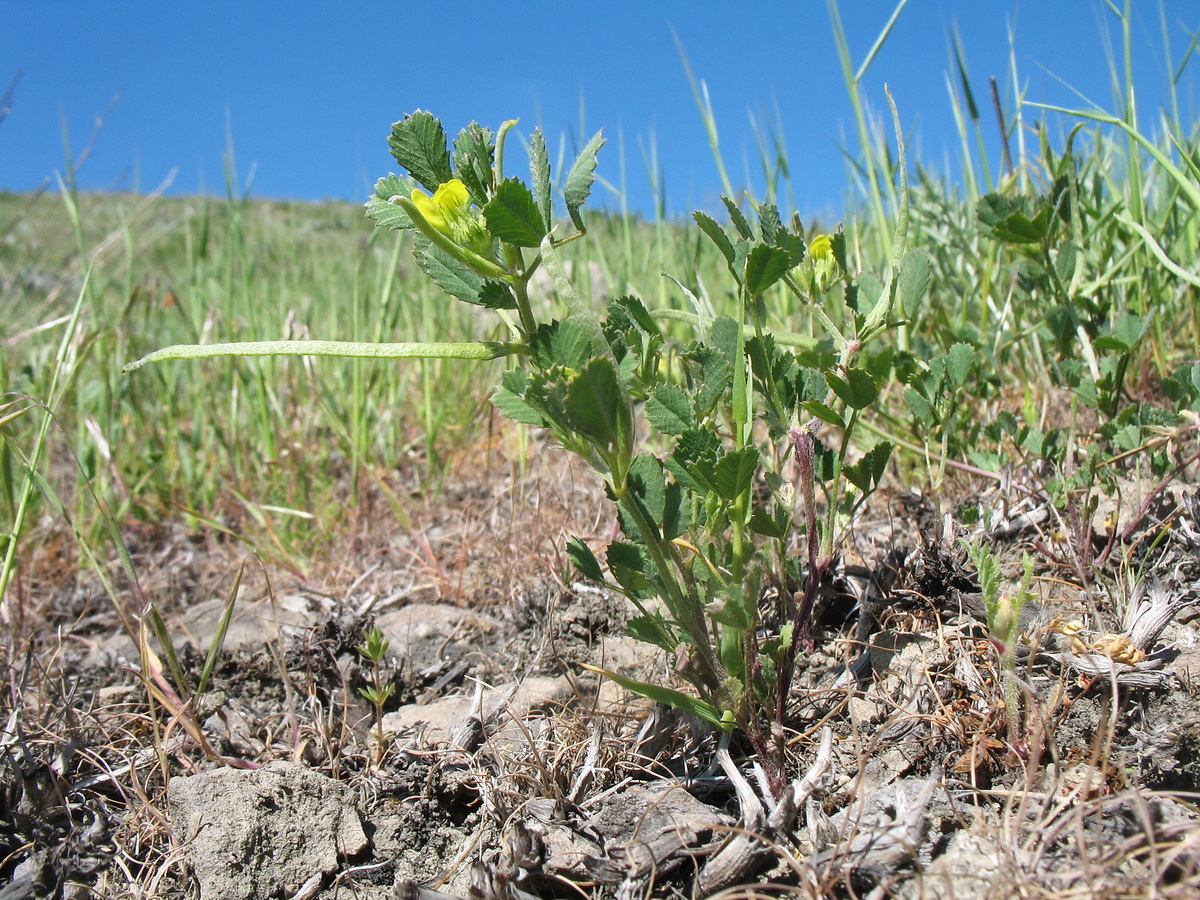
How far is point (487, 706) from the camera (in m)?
0.215
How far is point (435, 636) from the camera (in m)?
0.255
